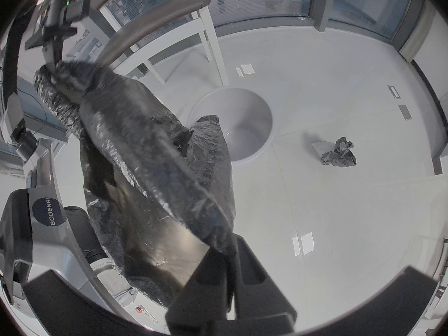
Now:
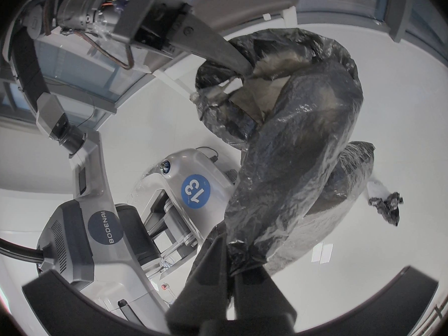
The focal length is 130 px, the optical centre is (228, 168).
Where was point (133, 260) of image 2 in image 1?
[74, 246]
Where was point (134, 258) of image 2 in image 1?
[75, 243]
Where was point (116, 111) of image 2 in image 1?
[67, 140]
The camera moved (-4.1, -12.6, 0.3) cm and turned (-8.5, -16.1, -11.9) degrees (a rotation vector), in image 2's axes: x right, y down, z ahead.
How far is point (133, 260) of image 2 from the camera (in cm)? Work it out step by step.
In image 1: (74, 246)
Lens distortion: too large to triangulate
Estimated depth: about 18.0 cm
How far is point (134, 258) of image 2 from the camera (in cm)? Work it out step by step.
In image 1: (75, 243)
Lens distortion: too large to triangulate
Estimated depth: about 18.5 cm
